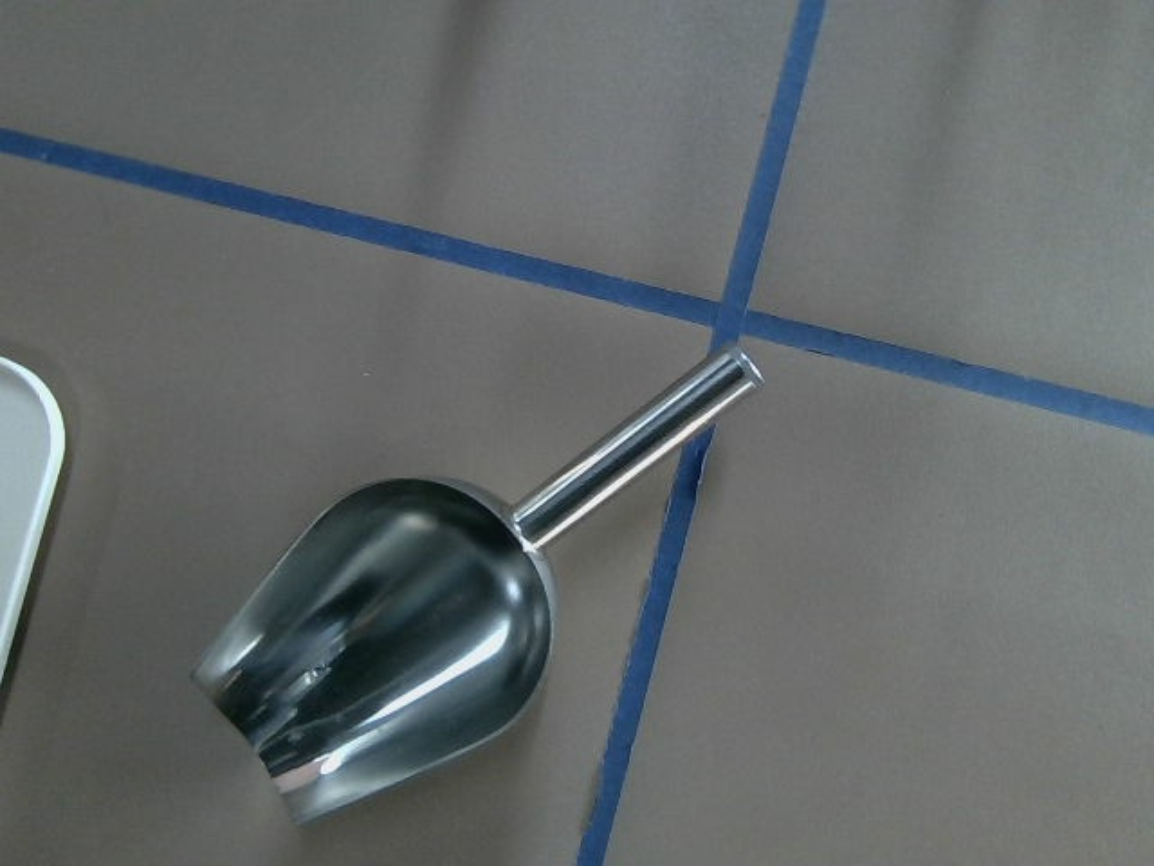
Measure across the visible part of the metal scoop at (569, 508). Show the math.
Physical span ≈ 22.8 cm
Opposite edges: (250, 739), (757, 373)
Span in pixels = √((757 - 250)² + (739 - 373)²) = 625 px
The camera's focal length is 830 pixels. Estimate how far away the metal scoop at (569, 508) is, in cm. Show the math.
Distance = focal length · physical span / span in pixels = 830 · 22.8 / 625 = 30.3 cm
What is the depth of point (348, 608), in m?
0.299
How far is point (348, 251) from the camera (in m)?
0.334
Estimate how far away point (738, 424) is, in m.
0.323
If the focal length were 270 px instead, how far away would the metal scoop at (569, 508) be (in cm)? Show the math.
Distance = focal length · physical span / span in pixels = 270 · 22.8 / 625 = 9.8 cm
